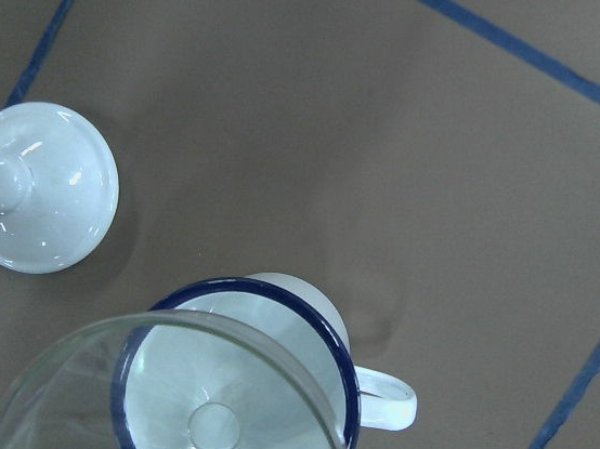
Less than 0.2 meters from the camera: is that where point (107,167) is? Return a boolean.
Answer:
False
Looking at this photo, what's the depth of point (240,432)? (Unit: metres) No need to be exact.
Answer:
0.19 meters
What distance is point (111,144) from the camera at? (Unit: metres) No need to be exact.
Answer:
0.33 meters
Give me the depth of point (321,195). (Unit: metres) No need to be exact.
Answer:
0.31 meters
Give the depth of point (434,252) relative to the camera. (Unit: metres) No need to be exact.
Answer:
0.30 meters
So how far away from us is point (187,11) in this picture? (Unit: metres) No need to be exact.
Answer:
0.32 meters
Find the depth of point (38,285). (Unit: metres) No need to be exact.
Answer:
0.33 meters
